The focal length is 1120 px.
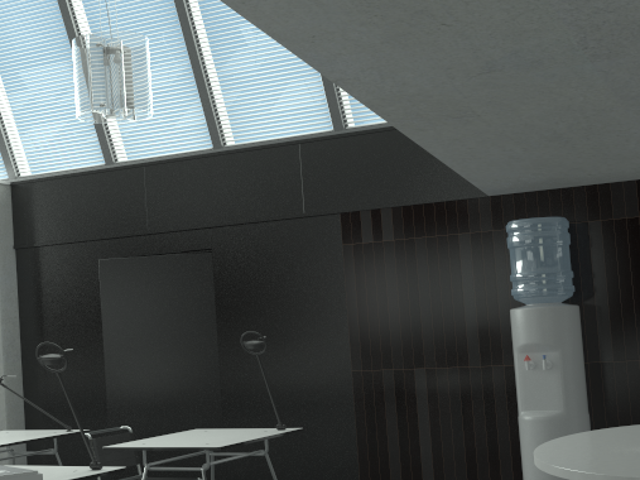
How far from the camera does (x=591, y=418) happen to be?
700cm

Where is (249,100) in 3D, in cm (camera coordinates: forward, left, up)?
(811, 51, 101)

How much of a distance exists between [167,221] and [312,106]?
4.76 feet

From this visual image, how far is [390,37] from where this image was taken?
4805 millimetres

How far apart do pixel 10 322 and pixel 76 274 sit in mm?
712

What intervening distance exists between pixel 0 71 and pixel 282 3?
500 cm

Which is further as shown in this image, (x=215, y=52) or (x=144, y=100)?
(x=215, y=52)

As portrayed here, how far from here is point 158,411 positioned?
8.31 meters

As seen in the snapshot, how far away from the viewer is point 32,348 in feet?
29.5

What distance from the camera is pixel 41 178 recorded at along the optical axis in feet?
29.5

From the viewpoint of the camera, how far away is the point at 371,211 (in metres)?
7.71

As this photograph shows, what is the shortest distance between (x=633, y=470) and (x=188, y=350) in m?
5.47

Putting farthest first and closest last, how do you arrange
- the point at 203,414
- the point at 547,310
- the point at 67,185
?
1. the point at 67,185
2. the point at 203,414
3. the point at 547,310

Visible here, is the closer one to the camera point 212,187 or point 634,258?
point 634,258

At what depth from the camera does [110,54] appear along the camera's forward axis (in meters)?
5.14

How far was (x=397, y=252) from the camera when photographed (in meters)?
7.61

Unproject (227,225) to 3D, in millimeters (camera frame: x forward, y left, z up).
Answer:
(8205, 678, 106)

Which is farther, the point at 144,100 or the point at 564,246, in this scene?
the point at 564,246

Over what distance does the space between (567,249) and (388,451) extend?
1882mm

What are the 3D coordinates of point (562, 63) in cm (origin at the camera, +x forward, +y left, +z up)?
(510, -108, 79)

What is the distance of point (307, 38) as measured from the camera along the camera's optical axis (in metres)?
4.82

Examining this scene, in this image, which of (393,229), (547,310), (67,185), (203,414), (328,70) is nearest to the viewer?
(328,70)

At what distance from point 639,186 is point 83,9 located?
422cm
